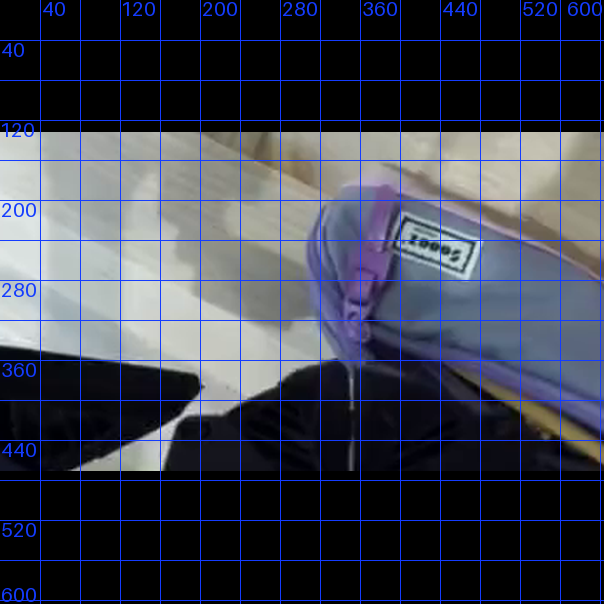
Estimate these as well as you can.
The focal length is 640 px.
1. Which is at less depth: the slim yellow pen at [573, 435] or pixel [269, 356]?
The slim yellow pen at [573, 435]
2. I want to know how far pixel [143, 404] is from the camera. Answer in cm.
22.2 cm
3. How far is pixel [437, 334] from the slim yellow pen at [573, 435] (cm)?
7.7 cm
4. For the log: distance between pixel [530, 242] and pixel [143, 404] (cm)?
17.8 cm
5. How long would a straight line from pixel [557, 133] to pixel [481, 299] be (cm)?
9.7 cm
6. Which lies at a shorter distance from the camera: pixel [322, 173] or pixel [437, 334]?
Pixel [437, 334]
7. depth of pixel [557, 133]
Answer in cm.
29.9 cm
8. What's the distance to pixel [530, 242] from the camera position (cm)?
28.1 cm
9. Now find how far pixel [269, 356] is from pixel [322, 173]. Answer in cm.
11.5 cm
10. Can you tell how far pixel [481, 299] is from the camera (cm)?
26.6 cm
